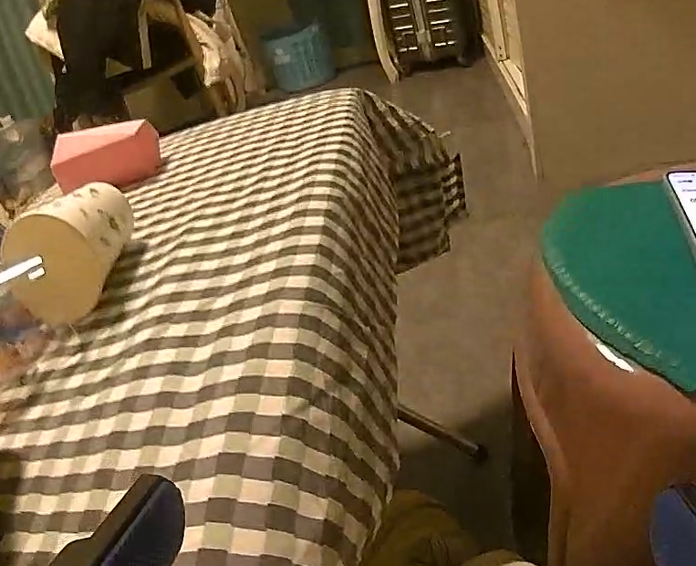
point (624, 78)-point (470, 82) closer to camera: point (624, 78)
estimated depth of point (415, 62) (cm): 228
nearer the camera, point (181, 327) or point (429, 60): point (181, 327)
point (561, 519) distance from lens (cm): 30
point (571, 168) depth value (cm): 127
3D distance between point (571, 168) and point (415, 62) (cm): 123
